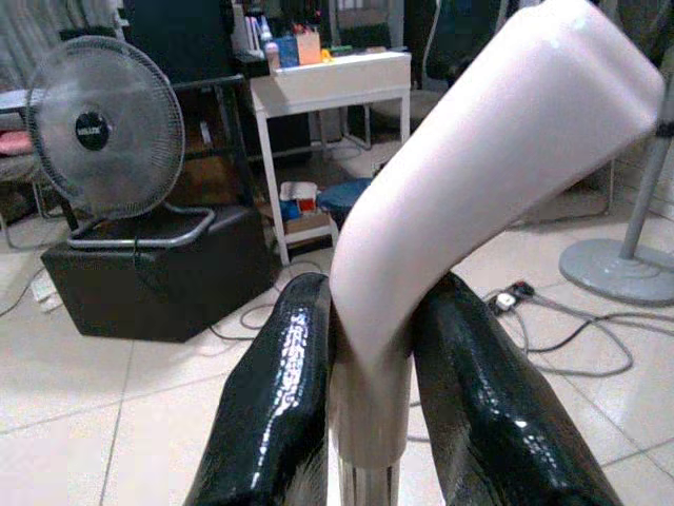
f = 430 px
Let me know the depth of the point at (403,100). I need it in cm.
150.0 centimetres.
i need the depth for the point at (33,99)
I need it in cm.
115.2 centimetres.
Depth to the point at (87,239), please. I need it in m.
1.229 metres.
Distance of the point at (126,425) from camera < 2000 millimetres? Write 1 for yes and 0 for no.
1
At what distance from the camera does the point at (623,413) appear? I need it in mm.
955 millimetres.
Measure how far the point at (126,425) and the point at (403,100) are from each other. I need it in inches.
51.5 inches.
